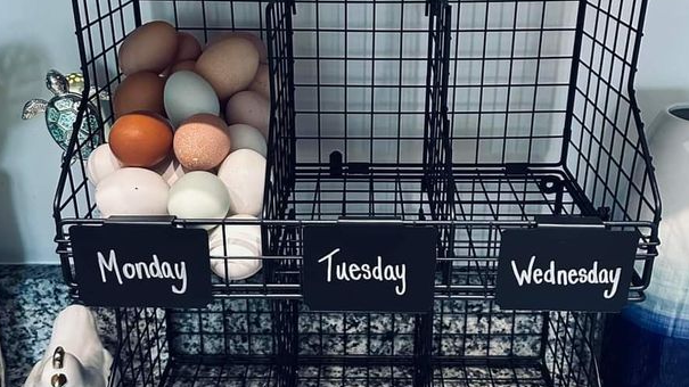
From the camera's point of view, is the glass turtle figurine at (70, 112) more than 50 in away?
No.

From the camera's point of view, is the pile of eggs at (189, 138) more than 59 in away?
No.

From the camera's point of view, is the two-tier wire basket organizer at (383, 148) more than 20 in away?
Yes.

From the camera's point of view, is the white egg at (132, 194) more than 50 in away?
No.

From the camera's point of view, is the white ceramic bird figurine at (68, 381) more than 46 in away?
No.

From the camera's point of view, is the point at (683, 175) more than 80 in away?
No.

